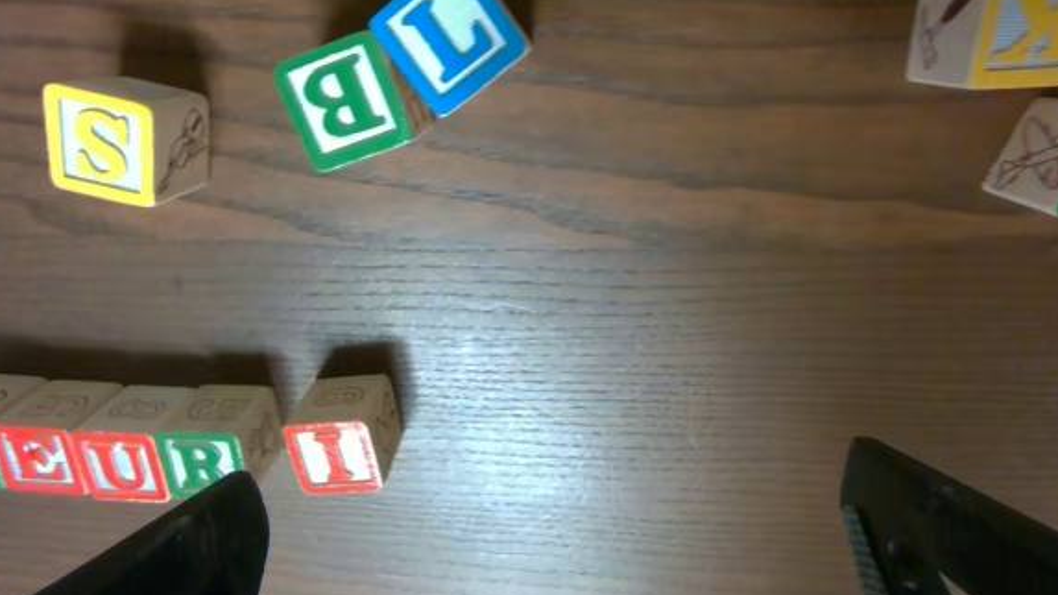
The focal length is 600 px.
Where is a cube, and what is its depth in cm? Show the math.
Pixel: (126, 122)
Edges: (126, 78), (126, 204)
Span in the image = 204 − 78 = 126 px
Physical span ≈ 3.7 cm
Distance = focal length × physical span / span in the image = 600 × 3.7 / 126 = 17.6 cm
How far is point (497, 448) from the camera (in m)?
0.24
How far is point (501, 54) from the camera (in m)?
0.15
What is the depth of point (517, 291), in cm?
21.0
